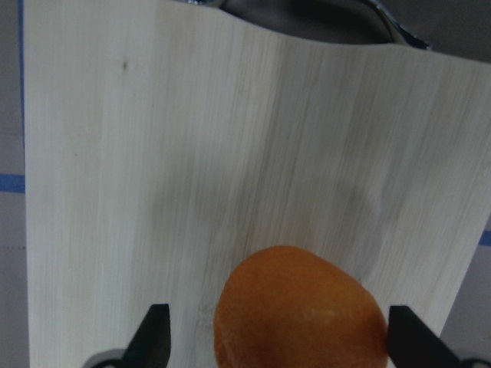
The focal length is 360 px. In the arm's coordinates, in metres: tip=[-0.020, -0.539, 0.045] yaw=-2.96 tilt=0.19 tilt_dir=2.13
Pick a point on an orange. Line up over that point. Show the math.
Orange: at (292, 310)
Going straight down, the gripper lands at: (275, 312)
Gap right in the image ≈ 0.004 m
Gap up in the image ≈ 0.013 m
Image right, in the arm's axes = (cos(yaw), sin(yaw)) = (cos(-2.96), sin(-2.96)) = (-0.984, -0.181)
Image up, in the arm's axes = (-sin(yaw), cos(yaw)) = (0.181, -0.984)
Move = gap right × image right + gap up × image up = 0.004 × (-0.984, -0.181) + 0.013 × (0.181, -0.984) = (-0.002, -0.014) m
Target = tip + move = (-0.020, -0.539) + (-0.002, -0.014) = (-0.022, -0.553) m
Distance to move = √((-0.002)² + (-0.014)²) = 0.014 m
Lined up already (within 0.02 m)? 0.014 < 0.02, so yes
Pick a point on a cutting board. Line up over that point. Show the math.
Cutting board: at (198, 138)
Going straight down, the gripper lands at: (275, 312)
Gap right in the image ≈ -0.032 m
Gap up in the image ≈ 0.074 m
Image right, in the arm's axes = (cos(yaw), sin(yaw)) = (cos(-2.96), sin(-2.96)) = (-0.984, -0.181)
Image up, in the arm's axes = (-sin(yaw), cos(yaw)) = (0.181, -0.984)
Move = gap right × image right + gap up × image up = -0.032 × (-0.984, -0.181) + 0.074 × (0.181, -0.984) = (0.045, -0.067) m
Target = tip + move = (-0.020, -0.539) + (0.045, -0.067) = (0.025, -0.606) m
Distance to move = √(0.045² + (-0.067)²) = 0.081 m
Lined up already (within 0.02 m)? 0.081 ≥ 0.02, so no
